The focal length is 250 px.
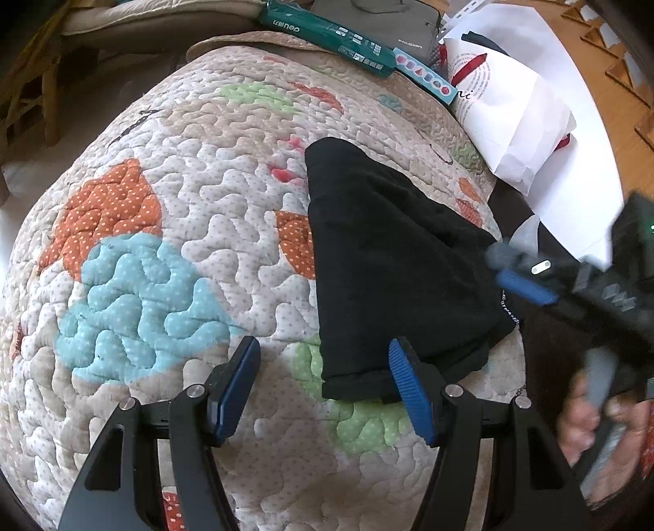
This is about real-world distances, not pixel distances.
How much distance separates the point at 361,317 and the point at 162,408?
105mm

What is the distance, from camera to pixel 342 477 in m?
0.105

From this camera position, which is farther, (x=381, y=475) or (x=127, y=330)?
(x=381, y=475)

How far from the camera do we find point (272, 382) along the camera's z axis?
0.118 metres

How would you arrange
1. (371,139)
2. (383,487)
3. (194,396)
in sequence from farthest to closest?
(371,139) → (383,487) → (194,396)

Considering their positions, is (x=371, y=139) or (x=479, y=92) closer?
(x=371, y=139)

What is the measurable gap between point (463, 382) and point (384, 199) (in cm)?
18.1

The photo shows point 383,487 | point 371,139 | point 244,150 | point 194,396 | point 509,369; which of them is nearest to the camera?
point 194,396

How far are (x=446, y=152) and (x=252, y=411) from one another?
2.021ft

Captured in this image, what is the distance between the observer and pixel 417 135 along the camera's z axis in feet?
1.426

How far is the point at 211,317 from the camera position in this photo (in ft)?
0.380

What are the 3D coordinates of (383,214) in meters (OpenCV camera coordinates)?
(0.039, -0.041, 0.163)

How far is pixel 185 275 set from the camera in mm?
118

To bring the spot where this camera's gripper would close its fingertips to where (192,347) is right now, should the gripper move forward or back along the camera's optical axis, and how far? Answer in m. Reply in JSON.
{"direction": "back", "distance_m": 0.026}

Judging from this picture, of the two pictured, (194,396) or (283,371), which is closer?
(194,396)

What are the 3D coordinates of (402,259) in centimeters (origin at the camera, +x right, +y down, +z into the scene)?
(5.2, -1.0, 16.2)

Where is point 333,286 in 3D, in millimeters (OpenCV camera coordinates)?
(5, 7, 142)

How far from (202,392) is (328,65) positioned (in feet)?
1.941

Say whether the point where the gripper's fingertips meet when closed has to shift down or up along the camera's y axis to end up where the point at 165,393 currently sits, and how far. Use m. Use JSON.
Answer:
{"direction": "down", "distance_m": 0.019}

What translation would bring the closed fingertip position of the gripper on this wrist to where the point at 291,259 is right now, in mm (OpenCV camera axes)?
(-21, -44, 29)

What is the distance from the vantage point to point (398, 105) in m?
0.475

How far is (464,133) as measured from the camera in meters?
0.537

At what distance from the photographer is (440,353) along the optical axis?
0.492ft

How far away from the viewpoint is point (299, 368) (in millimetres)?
129

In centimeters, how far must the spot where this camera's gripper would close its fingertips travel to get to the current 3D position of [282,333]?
2.3

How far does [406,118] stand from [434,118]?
0.088 meters

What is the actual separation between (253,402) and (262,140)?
201 millimetres
